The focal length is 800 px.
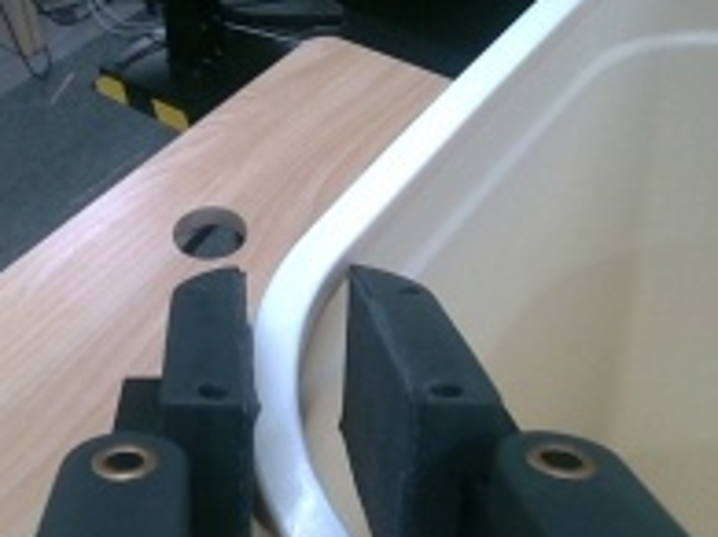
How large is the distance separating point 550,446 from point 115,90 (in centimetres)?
162.0

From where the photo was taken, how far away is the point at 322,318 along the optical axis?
10.6 cm

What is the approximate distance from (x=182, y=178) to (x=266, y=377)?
486 millimetres

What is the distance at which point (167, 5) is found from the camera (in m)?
1.481

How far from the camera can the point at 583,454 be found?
0.243ft

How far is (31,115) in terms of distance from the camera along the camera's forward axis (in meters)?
1.510

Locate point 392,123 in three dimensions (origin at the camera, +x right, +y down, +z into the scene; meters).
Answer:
(0.022, -0.109, 0.620)

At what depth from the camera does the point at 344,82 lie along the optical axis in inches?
25.68

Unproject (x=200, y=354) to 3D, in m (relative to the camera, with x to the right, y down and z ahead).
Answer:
(-0.017, 0.009, 0.083)

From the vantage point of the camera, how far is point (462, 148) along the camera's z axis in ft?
0.477

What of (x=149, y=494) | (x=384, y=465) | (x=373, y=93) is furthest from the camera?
(x=373, y=93)

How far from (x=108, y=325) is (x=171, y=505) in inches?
16.63

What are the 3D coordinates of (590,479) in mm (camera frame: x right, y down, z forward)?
(19, 18, 70)

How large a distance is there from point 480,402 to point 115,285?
438 mm

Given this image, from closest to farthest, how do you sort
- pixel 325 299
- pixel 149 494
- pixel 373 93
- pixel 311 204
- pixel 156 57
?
pixel 149 494
pixel 325 299
pixel 311 204
pixel 373 93
pixel 156 57

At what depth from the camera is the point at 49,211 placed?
134.0 cm

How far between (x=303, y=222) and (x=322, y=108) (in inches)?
5.00

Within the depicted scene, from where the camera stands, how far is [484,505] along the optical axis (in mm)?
76

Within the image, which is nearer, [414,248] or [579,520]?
[579,520]

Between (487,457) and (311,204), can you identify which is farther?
(311,204)

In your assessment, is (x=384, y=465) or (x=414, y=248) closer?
(x=384, y=465)

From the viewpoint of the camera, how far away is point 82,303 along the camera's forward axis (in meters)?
0.472

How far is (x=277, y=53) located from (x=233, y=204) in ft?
3.755
